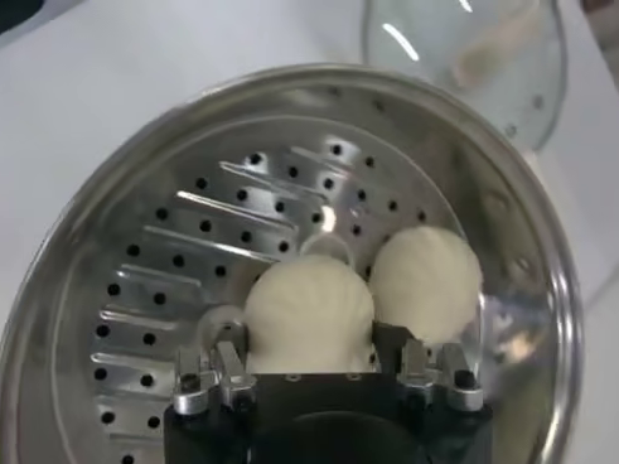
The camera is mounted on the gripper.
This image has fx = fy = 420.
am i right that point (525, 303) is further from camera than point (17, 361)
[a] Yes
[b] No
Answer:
[a] Yes
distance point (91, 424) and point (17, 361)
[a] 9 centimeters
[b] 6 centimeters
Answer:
[a] 9 centimeters
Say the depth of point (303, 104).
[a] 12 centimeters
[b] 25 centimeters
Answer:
[b] 25 centimeters
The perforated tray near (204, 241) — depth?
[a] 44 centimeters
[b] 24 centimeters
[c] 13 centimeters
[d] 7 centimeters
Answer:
[b] 24 centimeters
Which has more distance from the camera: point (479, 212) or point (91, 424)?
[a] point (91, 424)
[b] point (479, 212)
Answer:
[b] point (479, 212)
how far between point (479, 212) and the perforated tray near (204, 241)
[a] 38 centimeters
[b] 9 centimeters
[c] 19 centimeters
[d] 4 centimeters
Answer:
[c] 19 centimeters
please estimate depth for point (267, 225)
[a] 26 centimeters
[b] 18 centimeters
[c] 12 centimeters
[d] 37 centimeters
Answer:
[a] 26 centimeters
